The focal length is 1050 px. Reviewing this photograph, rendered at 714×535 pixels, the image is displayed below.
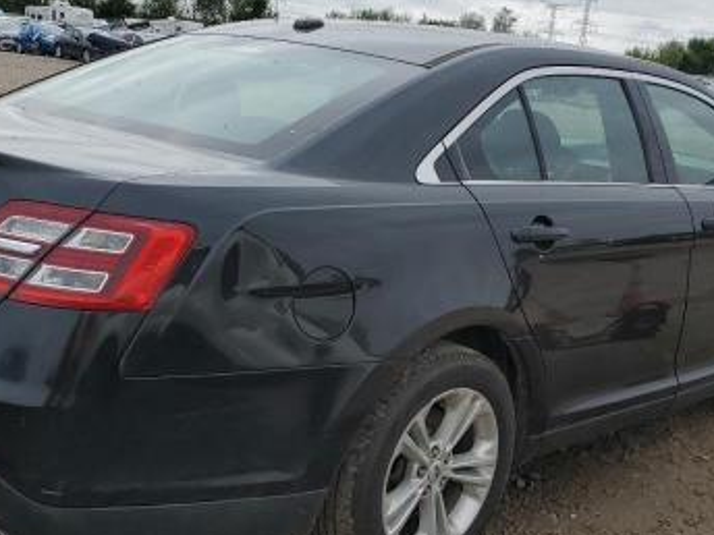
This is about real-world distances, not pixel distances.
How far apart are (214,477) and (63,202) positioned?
743 millimetres

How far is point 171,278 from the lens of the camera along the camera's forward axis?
2.38 m

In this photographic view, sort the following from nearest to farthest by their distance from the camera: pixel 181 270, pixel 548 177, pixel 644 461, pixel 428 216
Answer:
pixel 181 270, pixel 428 216, pixel 548 177, pixel 644 461

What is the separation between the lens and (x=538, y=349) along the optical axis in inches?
128

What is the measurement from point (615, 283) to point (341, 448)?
1262 millimetres

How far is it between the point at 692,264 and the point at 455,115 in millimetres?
1288

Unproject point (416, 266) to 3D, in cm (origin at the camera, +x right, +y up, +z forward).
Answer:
(16, 0, 283)

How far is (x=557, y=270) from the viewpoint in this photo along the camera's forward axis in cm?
327

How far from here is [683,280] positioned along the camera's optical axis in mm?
3875

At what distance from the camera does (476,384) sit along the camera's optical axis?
120 inches

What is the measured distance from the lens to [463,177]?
311cm

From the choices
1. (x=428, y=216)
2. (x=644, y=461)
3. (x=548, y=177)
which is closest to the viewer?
(x=428, y=216)

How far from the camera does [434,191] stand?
2.99 metres

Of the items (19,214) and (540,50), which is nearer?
(19,214)

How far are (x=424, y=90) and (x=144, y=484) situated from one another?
1.43 m

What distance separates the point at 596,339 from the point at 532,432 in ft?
1.26

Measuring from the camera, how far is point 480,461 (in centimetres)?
318

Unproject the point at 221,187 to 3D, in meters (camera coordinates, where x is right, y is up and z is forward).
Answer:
(-0.32, 0.19, 2.53)

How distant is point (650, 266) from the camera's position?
3.68 meters

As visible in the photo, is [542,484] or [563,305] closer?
[563,305]

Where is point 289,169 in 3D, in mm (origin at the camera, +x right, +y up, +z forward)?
(-177, 259, 2779)

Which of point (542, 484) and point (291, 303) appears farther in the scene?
point (542, 484)

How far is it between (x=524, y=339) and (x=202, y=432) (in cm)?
114
